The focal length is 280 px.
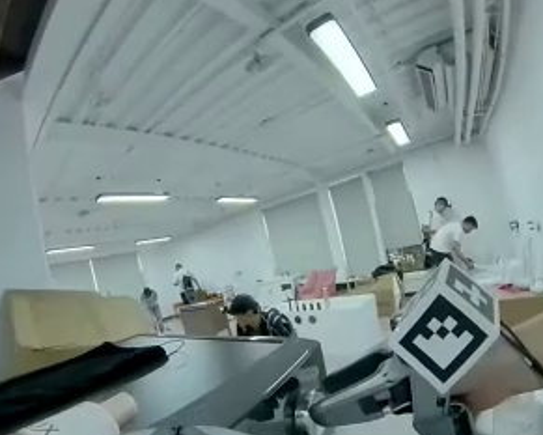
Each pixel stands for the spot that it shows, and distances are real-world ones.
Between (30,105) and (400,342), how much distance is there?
7.163ft

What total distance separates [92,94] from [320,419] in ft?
8.279

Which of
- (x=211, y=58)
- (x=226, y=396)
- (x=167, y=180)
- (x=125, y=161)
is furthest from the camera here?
(x=167, y=180)

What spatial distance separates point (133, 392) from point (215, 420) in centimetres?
15.1

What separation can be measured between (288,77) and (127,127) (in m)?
1.604

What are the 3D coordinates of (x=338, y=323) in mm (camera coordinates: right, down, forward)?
(821, 1176, 3220)

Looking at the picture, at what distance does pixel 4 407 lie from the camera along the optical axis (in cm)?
20.1

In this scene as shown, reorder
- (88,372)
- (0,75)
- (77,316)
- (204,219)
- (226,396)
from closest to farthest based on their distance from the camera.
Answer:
(226,396)
(88,372)
(77,316)
(0,75)
(204,219)

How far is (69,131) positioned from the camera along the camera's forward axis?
207.1 centimetres

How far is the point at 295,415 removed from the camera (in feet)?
0.947

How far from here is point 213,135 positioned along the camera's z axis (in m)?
3.444

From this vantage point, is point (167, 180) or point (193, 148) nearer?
point (193, 148)

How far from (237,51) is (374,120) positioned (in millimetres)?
2426

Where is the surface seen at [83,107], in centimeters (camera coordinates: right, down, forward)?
(-146.7, -102.2, 202.0)

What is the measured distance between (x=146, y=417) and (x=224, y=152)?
3.867 metres

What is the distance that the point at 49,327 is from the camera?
0.663 m

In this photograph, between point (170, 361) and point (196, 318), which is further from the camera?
point (196, 318)

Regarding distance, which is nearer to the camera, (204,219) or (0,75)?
(0,75)

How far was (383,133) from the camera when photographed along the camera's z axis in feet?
14.303

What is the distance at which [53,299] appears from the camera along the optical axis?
78.8 centimetres

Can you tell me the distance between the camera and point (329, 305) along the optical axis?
3321 mm

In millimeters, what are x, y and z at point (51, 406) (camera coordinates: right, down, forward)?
(-277, 242, 233)

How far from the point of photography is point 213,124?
3188mm
